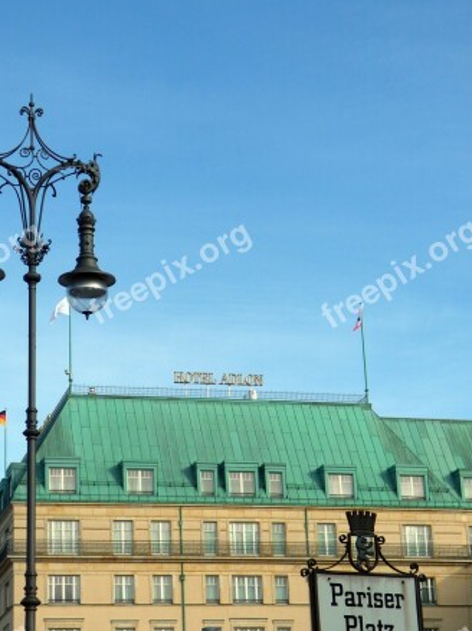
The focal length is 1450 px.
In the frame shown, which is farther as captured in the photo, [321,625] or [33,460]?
[33,460]

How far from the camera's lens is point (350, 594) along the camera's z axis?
1914 centimetres

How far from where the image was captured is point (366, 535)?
1919cm

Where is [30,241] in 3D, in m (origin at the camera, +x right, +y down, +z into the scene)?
(-3.27, -1.18, 23.15)

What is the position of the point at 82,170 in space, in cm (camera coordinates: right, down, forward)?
(-267, -252, 2527)

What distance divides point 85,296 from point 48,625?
59296mm

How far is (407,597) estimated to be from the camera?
19.6 meters

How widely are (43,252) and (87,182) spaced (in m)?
2.43

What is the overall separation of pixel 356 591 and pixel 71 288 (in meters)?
6.93

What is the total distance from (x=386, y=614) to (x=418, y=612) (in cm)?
52

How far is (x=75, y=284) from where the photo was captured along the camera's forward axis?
22.9m

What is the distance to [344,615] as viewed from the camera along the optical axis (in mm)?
19001

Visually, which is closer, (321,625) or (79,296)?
(321,625)

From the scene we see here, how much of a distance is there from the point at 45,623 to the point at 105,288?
59308mm

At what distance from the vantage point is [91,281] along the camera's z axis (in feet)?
75.2

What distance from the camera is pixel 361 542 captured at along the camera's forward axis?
19152mm

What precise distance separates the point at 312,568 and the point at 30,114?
10.6 meters

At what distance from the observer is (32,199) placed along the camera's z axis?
23.5 m

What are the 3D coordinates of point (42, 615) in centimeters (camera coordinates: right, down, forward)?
(-1062, 1646, 7949)

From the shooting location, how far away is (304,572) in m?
19.6
